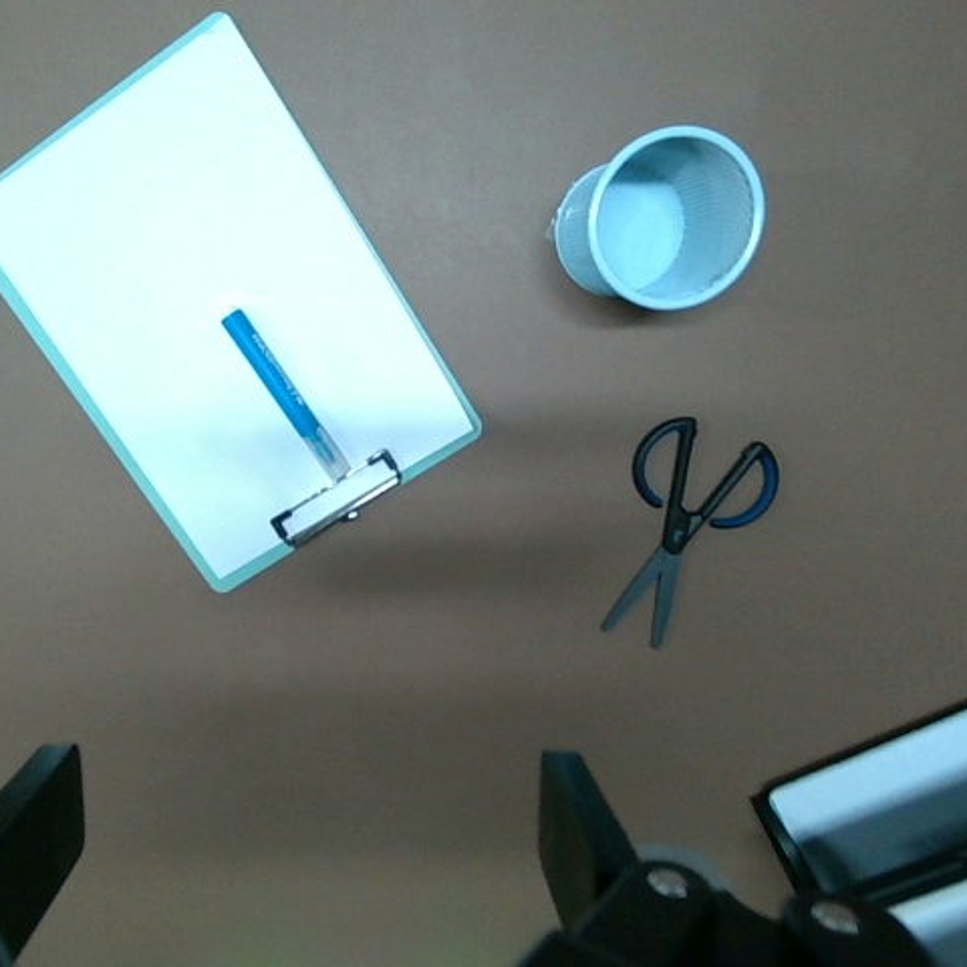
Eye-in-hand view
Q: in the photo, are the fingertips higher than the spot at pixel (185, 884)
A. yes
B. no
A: A
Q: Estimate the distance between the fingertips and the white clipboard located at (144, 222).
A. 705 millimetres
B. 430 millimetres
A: B
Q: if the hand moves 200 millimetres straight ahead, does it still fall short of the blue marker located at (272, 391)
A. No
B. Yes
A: B
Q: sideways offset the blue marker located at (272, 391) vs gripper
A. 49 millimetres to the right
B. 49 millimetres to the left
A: B
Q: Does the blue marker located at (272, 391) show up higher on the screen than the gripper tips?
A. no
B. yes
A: B
